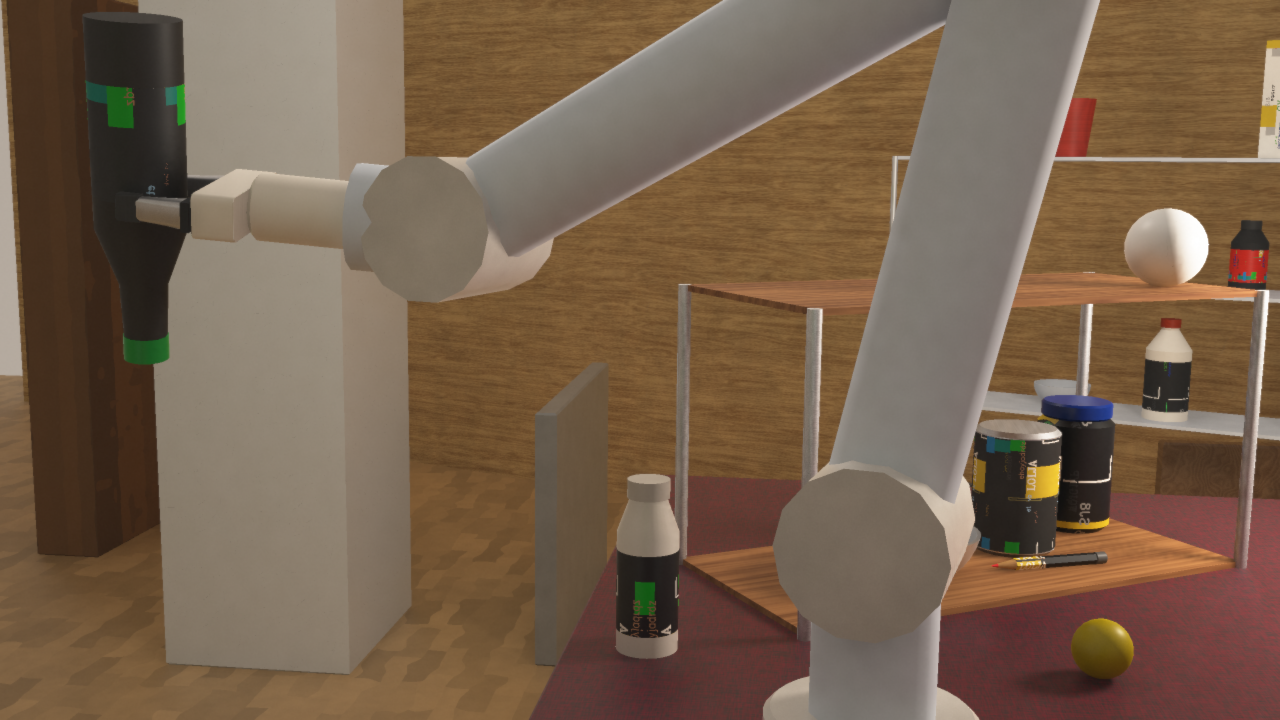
Say whether the pencil at (1054, 561) is located less than 0.8 m from the camera that shot this. Write 1 for yes and 0 for no. 0
Depth estimate for the jar at (1082, 460), please. No need to be exact. 1.2 m.
Is pixel (560, 330) or pixel (1279, 269) the nearer one? Pixel (1279, 269).
What is the depth value of the ball at (1166, 247)? No need to be exact. 1.1 m.
